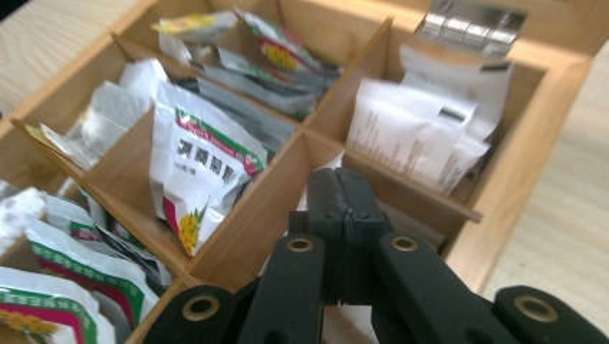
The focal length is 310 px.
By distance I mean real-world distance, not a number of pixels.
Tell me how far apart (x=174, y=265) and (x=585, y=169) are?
21.2 centimetres

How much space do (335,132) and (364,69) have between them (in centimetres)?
3.2

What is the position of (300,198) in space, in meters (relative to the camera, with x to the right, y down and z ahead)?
(-0.001, 0.012, 0.146)

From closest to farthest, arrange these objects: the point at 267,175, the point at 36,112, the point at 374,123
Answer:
the point at 267,175 < the point at 374,123 < the point at 36,112

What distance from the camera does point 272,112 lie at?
0.431ft

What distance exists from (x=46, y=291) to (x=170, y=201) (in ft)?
0.192

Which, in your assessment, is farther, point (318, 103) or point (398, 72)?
point (398, 72)

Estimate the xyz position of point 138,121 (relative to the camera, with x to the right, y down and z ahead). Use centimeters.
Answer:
(-7.7, -2.4, 14.4)

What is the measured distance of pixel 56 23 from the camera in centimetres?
33.8

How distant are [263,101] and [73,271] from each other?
0.103m

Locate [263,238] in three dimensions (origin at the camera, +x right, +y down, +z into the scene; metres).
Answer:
(-0.018, 0.030, 0.140)

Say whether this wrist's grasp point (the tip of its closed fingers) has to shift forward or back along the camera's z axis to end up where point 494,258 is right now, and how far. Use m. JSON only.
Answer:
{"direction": "back", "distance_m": 0.020}

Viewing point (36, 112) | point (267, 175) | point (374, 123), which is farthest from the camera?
point (36, 112)

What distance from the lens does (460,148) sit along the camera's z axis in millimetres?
137

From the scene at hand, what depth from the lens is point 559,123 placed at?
4.22 inches

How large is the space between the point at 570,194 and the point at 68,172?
0.249 metres

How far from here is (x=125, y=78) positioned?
0.179 meters

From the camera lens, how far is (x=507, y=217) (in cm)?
9.7

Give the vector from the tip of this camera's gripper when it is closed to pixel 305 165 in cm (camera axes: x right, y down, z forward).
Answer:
(-0.8, -0.9, 2.7)

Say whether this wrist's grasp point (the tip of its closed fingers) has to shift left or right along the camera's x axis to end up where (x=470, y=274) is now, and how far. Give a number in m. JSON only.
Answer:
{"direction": "right", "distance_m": 0.040}

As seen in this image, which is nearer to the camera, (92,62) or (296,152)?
(296,152)

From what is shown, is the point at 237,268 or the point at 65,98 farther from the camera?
the point at 65,98

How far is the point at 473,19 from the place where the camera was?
0.133m

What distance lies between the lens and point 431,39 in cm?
13.8

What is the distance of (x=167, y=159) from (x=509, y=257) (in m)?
0.179

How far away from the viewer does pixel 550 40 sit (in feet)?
0.399

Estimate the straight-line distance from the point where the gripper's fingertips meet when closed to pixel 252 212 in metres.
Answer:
0.032
